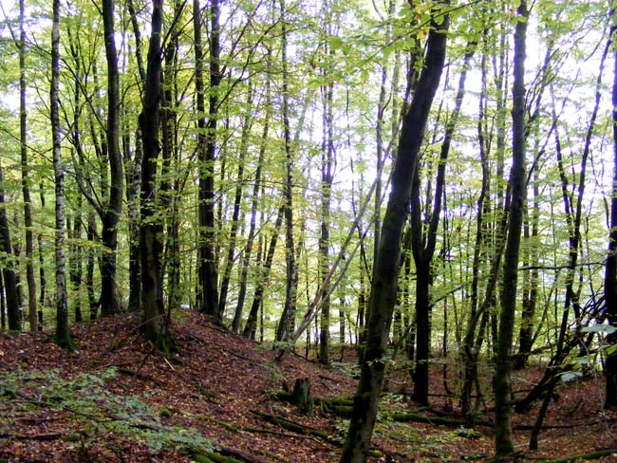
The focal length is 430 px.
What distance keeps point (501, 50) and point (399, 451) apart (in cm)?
974

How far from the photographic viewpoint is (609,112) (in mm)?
12617

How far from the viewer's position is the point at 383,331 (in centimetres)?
498

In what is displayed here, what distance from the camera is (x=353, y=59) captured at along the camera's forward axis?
457cm

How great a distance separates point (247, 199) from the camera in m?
16.7

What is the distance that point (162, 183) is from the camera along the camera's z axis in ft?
30.1

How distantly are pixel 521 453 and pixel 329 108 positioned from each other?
13517 millimetres

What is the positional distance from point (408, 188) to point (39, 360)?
6997 millimetres

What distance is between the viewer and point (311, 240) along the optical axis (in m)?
20.8

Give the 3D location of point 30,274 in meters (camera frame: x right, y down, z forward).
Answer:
(-8.78, 1.37, 13.69)

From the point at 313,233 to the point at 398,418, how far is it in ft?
30.6

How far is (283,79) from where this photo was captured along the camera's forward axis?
12664 mm

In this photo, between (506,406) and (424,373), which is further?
(424,373)

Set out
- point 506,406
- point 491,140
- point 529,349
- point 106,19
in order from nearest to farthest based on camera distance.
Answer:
point 506,406 < point 106,19 < point 491,140 < point 529,349

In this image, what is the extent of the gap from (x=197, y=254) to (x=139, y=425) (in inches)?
361

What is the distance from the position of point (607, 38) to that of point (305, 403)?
11.5m

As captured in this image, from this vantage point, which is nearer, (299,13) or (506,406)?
(506,406)

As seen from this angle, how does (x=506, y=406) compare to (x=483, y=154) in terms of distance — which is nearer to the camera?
(x=506, y=406)

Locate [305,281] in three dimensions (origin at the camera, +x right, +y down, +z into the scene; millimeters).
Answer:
(-172, 2582, 22422)

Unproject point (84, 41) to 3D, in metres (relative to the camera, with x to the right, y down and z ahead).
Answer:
(-7.39, -6.26, 14.24)

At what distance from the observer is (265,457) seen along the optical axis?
609cm

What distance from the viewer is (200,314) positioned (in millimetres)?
13609

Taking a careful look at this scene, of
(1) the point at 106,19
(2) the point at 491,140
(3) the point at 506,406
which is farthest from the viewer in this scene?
(2) the point at 491,140
